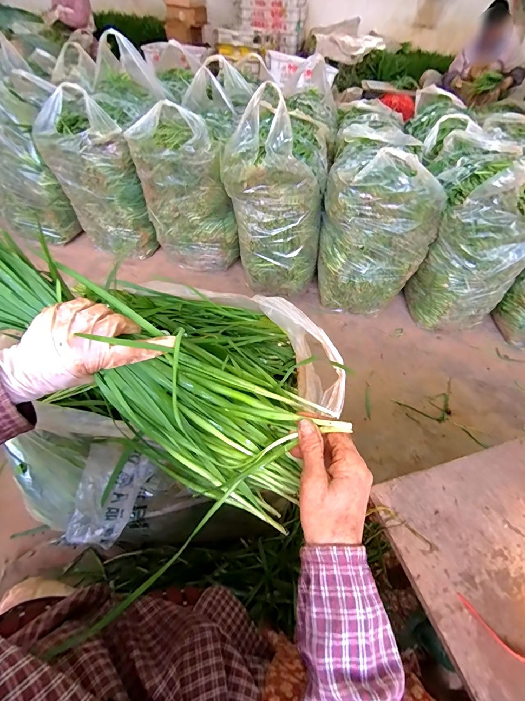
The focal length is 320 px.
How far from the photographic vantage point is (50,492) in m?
0.527

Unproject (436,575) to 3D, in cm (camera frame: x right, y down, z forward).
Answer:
(20.7, 26.7, 38.2)

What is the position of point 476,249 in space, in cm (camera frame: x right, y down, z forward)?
(63.7, -30.0, 95.5)

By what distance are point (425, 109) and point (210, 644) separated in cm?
193.5

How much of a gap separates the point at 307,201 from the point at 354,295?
0.353 metres

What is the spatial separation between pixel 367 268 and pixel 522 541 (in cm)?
83.9

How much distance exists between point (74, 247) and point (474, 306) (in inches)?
62.88

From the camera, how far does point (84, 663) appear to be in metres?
0.304

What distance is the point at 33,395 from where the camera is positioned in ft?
1.068

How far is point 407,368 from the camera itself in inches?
42.45

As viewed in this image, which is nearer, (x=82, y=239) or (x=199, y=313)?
(x=199, y=313)

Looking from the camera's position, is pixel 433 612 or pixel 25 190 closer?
pixel 433 612

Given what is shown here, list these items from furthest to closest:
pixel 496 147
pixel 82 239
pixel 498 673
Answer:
pixel 82 239 > pixel 496 147 > pixel 498 673

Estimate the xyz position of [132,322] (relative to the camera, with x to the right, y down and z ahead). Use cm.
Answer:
(-14.2, -3.0, 35.1)

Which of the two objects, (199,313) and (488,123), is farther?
(488,123)

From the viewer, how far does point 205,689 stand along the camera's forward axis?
0.311 m

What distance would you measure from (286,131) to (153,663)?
3.635 feet

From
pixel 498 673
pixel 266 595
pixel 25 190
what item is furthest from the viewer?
pixel 25 190

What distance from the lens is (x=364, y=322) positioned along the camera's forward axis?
1.208m

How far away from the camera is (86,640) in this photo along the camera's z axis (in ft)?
1.075

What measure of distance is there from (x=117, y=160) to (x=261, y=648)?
1366 mm

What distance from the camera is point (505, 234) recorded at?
36.51 inches

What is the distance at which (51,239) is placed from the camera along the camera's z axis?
1.355 m
